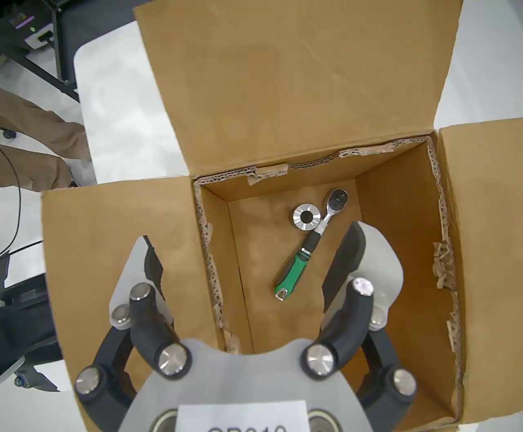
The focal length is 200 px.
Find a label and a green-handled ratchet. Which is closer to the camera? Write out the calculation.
Label: at (275, 416), depth ≈ 5.3 cm
Green-handled ratchet: at (336, 200), depth ≈ 32.3 cm
Depths: 5.3 < 32.3
Closer to the camera: label
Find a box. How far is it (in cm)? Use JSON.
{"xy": [286, 102], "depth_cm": 15.9}
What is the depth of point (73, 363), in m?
0.162
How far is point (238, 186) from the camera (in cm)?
24.6
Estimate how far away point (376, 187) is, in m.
0.281
